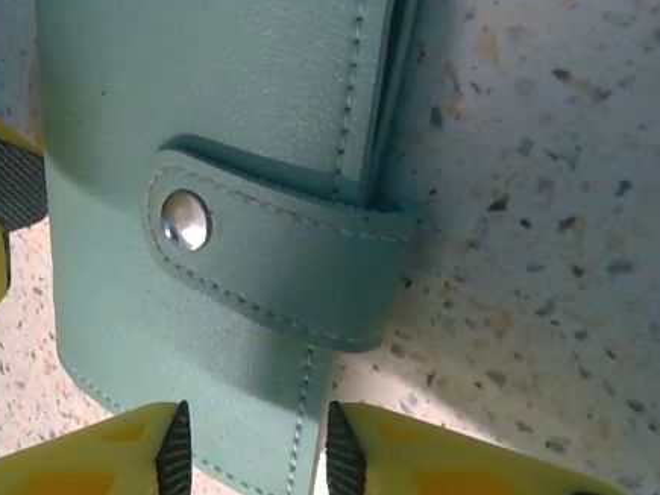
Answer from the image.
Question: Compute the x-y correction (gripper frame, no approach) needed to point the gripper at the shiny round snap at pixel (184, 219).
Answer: Left by 1.2 cm, up by 2.9 cm

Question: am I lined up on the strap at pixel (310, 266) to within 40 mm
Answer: Yep

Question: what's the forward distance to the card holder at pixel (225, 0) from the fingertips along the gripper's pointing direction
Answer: Roughly 2.1 cm

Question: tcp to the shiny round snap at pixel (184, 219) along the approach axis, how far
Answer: Roughly 1.7 cm

